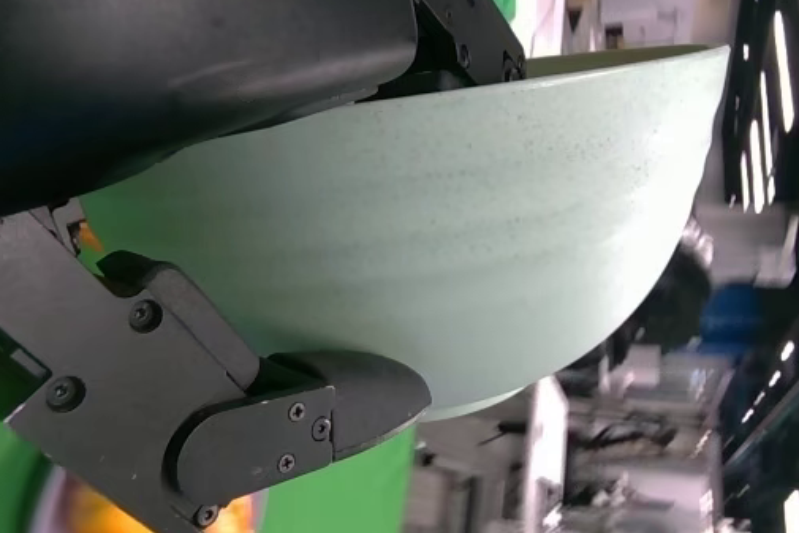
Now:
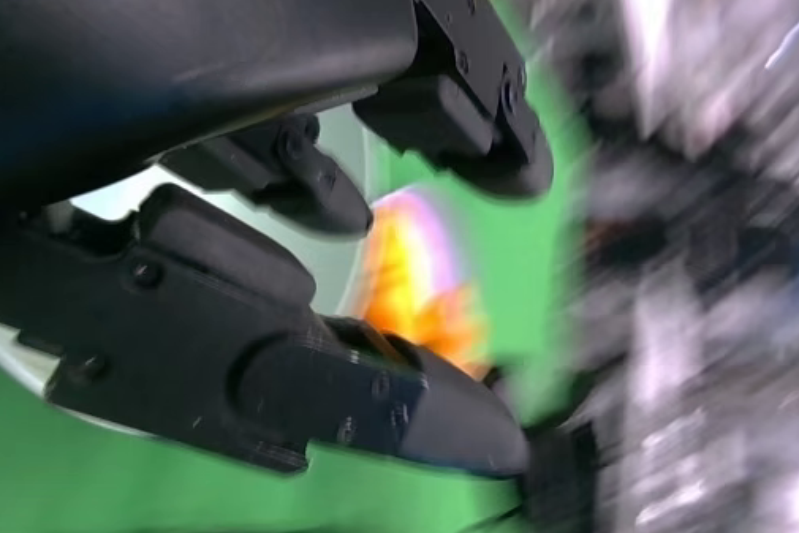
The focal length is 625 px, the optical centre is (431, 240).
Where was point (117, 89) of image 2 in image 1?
on the gripper
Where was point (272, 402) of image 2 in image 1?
on the gripper
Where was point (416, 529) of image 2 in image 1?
out of view
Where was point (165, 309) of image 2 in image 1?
on the gripper
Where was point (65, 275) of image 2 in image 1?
on the gripper
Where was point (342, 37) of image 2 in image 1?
on the gripper
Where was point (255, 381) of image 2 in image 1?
on the gripper
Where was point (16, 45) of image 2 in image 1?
on the gripper
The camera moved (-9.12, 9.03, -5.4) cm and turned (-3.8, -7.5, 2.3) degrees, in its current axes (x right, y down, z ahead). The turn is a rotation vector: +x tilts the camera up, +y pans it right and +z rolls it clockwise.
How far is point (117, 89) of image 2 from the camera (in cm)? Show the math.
In image 1: it moves with the camera, so can't triangulate
Depth by eye ≈ 5.0 cm
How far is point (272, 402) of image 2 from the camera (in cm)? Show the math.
In image 1: it moves with the camera, so can't triangulate
Depth by eye ≈ 8.0 cm
